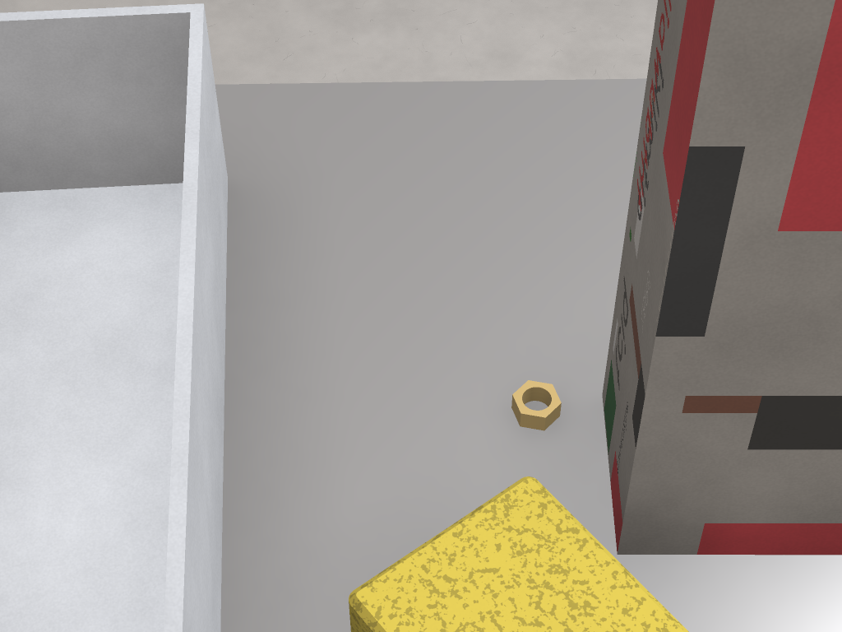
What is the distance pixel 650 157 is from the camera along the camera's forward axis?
367 millimetres

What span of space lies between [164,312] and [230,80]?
127.7 centimetres

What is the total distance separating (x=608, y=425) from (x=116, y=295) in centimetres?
16.2

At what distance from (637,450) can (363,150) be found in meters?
0.189

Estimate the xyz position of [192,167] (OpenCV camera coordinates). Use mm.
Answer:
(-63, -41, 425)

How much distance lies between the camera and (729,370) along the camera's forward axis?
367 mm

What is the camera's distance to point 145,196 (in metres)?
0.520

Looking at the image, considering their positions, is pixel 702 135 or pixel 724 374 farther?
pixel 724 374

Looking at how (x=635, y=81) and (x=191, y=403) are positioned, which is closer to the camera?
(x=191, y=403)

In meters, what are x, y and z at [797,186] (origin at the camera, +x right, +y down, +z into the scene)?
(0.078, -0.027, 0.321)

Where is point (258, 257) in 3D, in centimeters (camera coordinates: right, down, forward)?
(-5.3, -1.9, 50.5)

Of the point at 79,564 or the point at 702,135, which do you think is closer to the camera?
the point at 702,135

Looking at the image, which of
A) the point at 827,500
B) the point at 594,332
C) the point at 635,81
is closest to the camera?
the point at 827,500

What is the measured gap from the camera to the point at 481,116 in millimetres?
550

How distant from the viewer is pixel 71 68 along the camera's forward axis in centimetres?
48.3

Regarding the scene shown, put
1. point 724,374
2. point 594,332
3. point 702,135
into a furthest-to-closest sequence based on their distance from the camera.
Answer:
1. point 594,332
2. point 724,374
3. point 702,135

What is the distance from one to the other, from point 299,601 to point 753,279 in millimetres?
159

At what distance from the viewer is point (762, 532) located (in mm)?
421

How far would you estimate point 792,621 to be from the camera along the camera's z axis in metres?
0.417

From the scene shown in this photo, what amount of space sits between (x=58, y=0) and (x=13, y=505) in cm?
148.2

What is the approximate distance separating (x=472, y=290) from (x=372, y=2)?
54.09 inches

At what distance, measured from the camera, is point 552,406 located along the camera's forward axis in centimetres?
45.6

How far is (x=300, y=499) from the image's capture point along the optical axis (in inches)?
17.46
